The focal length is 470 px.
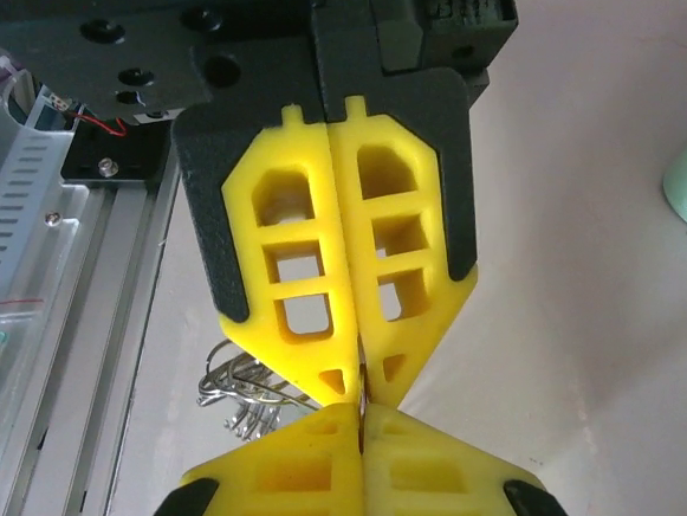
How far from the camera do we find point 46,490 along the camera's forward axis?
0.799 feet

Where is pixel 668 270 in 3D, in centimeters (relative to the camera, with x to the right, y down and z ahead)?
(22.1, 0.8, 30.7)

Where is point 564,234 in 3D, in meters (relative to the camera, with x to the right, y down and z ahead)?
(0.155, -0.016, 0.321)

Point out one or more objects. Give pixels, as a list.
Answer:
- thin silvery-fringed keyring (246, 386)

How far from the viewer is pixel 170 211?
1.087 feet

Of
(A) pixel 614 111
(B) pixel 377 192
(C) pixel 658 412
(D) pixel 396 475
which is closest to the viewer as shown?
(D) pixel 396 475

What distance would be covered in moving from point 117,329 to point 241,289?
0.237m

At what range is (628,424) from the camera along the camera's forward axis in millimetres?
259

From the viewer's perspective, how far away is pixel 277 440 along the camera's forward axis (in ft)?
0.245

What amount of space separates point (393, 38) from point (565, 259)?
10.73 inches

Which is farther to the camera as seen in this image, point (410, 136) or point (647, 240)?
point (647, 240)

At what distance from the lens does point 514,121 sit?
14.71 inches

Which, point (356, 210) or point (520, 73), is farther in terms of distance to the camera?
point (520, 73)

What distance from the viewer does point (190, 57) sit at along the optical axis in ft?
0.283

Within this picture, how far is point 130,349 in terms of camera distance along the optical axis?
28.1cm

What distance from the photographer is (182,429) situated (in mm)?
258

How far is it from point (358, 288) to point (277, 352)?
0.020m

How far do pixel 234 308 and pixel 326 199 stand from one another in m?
0.027
